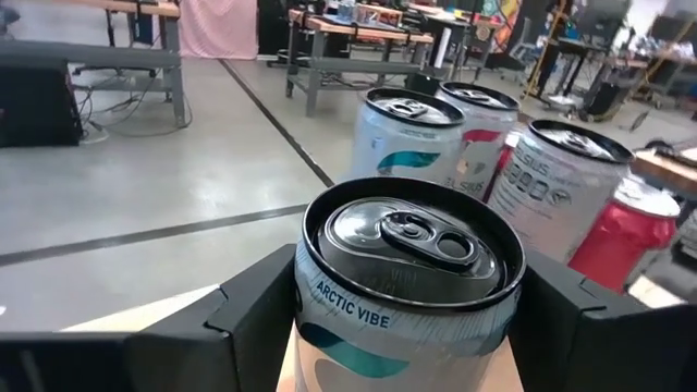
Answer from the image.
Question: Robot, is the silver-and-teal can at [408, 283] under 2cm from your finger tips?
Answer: Nope

